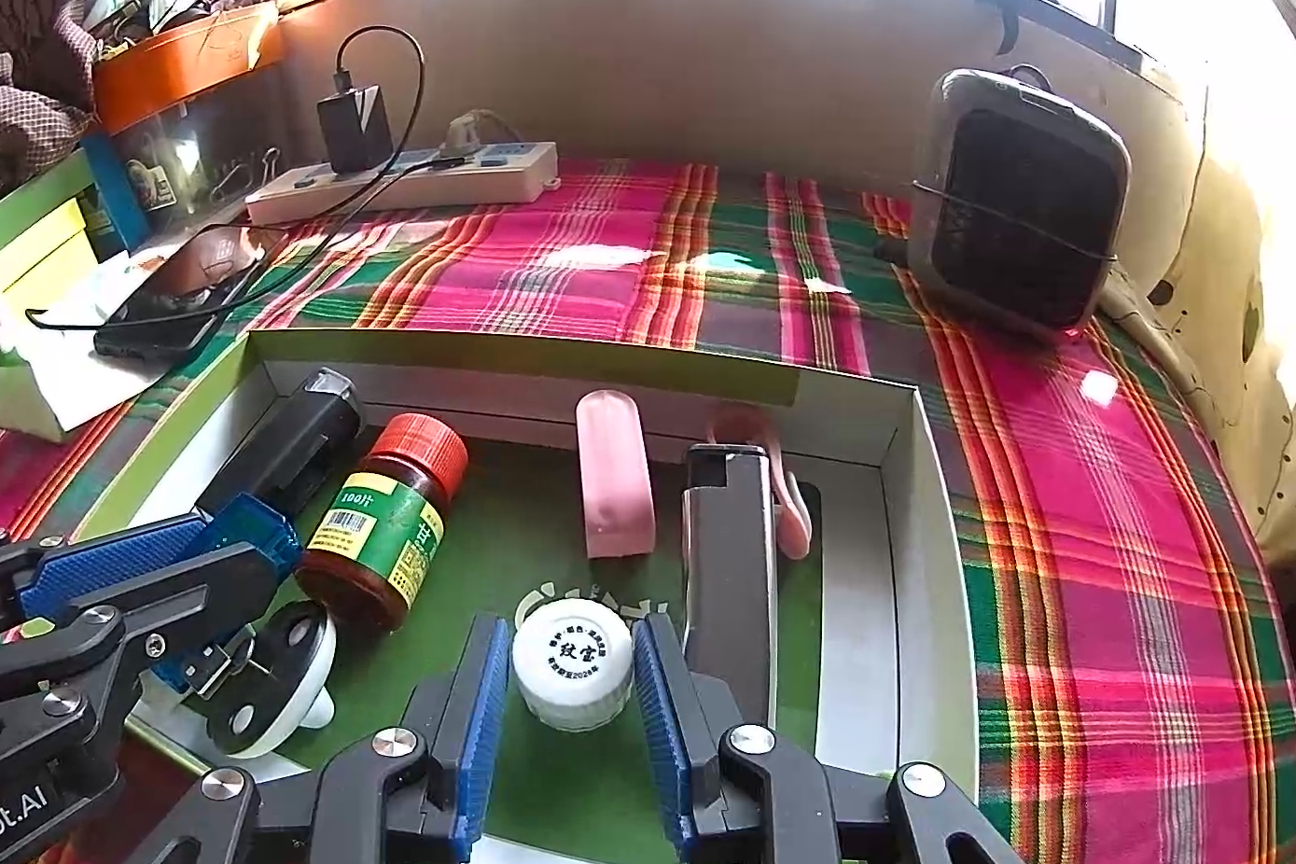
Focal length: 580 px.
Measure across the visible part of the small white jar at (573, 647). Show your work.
Real span: about 3.1 cm
Edge pixels: (573, 594), (573, 732)
Apparent span = 732 - 594 = 138 px
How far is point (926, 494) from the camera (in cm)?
13.1
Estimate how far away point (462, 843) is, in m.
0.07
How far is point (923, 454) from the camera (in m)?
0.14
